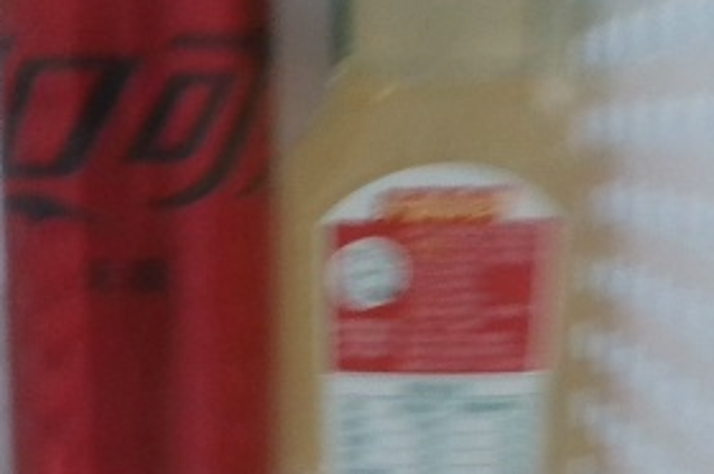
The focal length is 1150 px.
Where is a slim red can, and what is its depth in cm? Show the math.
Location: (131, 1)
Edge pixels: (9, 268), (269, 260)
Apparent size = √((269 - 9)² + (268 - 260)²) = 260 px
True size ≈ 4.8 cm
Distance = focal length · true size / apparent size = 1150 · 4.8 / 260 = 21.2 cm
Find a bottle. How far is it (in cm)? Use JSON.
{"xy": [427, 174], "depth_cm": 20.2}
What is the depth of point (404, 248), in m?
0.203
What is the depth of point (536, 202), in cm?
20.3
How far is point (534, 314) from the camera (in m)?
0.206
